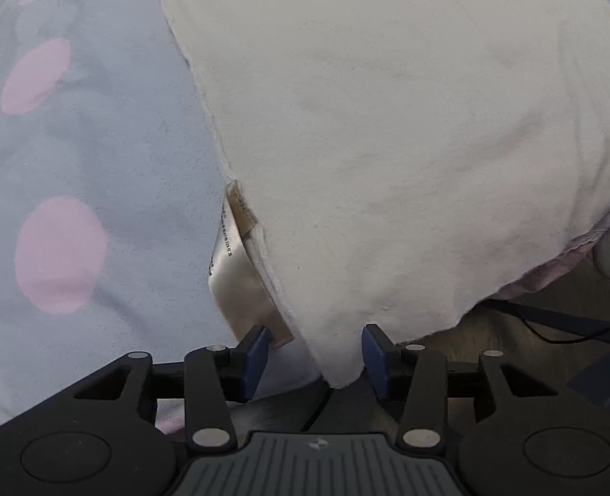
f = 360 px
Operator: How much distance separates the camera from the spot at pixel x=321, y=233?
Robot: About 0.169m
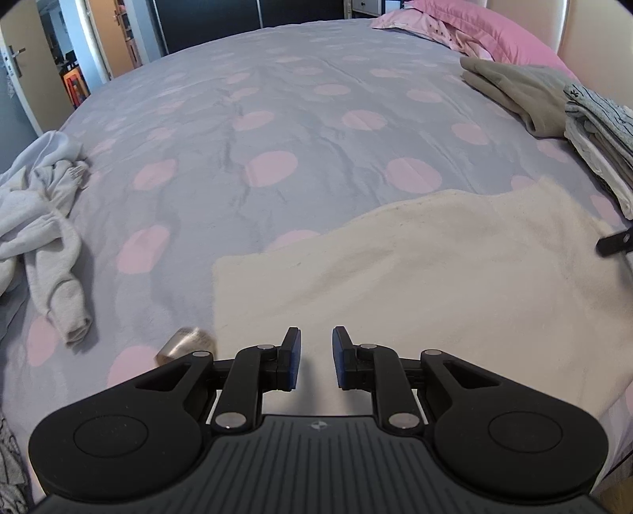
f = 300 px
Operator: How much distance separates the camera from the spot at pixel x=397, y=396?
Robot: About 0.069m
